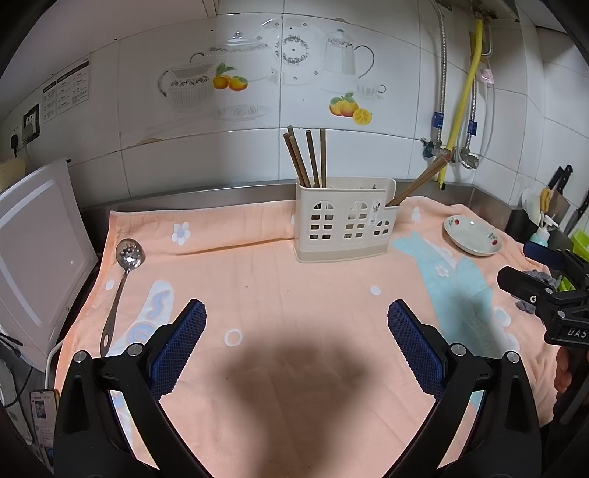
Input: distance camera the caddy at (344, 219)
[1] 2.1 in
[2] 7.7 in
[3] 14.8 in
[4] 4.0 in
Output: 3
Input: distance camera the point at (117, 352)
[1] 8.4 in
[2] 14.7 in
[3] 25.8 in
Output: 1
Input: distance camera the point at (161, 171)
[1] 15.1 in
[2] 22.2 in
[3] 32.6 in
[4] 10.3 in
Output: 1
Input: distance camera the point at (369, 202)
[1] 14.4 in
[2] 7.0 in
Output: 1
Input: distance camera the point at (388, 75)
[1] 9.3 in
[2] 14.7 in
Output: 2
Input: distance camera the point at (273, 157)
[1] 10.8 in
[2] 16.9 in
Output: 2
